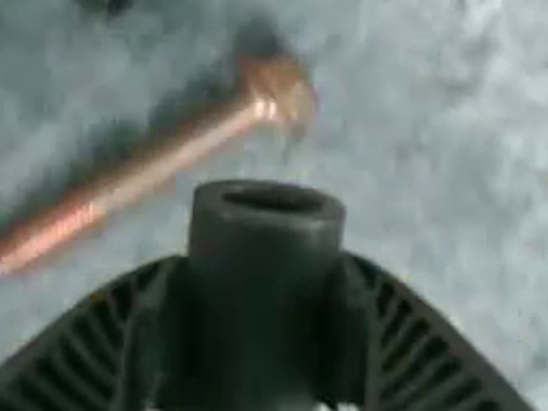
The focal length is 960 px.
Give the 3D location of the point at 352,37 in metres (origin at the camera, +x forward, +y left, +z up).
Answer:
(0.200, -0.016, 0.035)

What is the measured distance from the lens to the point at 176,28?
201 millimetres

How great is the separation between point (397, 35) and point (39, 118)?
7.7cm

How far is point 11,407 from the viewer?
9.9 centimetres

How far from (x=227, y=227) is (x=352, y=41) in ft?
0.294

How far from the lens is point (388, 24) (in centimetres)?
19.9

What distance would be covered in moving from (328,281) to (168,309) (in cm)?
2.1

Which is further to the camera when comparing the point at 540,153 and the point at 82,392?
the point at 540,153

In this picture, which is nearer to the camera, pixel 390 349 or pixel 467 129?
pixel 390 349

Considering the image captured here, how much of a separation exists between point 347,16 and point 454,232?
0.050 metres

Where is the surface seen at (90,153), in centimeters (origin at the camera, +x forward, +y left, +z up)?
(20.2, 3.8, 1.1)

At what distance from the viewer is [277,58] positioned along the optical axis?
0.194 metres

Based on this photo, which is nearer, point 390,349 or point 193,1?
point 390,349

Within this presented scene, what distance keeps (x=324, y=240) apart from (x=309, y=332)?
0.012 m

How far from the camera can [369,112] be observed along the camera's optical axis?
20.0 cm

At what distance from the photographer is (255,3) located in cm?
20.1

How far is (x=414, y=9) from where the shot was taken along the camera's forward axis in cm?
19.9

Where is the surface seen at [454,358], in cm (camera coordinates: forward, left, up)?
(10.7, -2.0, -1.7)

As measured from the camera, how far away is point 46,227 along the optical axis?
0.196 meters

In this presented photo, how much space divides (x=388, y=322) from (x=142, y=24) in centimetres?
10.9

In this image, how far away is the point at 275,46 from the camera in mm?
200
